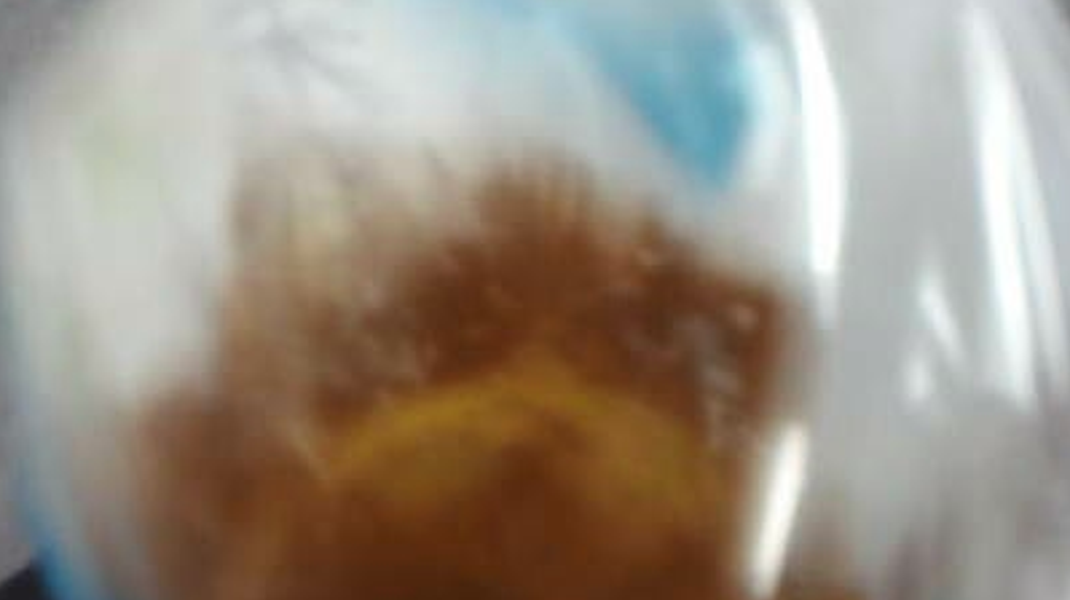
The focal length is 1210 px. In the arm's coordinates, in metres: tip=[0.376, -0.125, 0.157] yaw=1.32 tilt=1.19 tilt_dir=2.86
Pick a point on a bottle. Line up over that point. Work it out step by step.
Bottle: pixel (585, 255)
Spot straight below the gripper: (483, 534)
Offset right in the picture ≈ 0.038 m
Offset up in the picture ≈ 0.163 m
Picture right, in the arm's axes = (cos(yaw), sin(yaw)) = (cos(1.32), sin(1.32)) = (0.248, 0.969)
Picture up, in the arm's axes = (-sin(yaw), cos(yaw)) = (-0.969, 0.248)
Move = offset right × picture right + offset up × picture up = 0.038 × (0.248, 0.969) + 0.163 × (-0.969, 0.248) = (-0.149, 0.077) m
New position = tip + move = (0.376, -0.125) + (-0.149, 0.077) = (0.227, -0.048) m
Distance to move = √((-0.149)² + 0.077²) = 0.168 m
Lined up before moving (within 0.02 m)? 0.168 ≥ 0.02, so no
